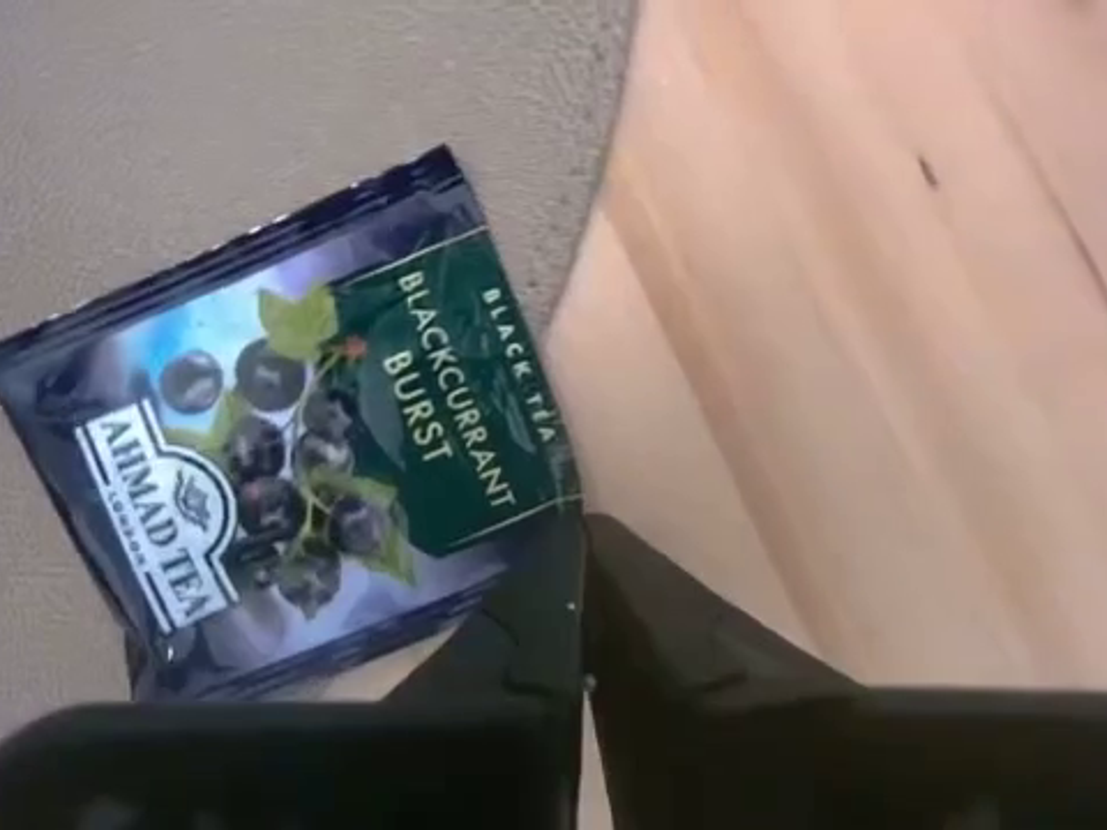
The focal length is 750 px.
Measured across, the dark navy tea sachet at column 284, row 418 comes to 7.1 centimetres.
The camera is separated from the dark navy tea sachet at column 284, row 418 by 10.1 centimetres.
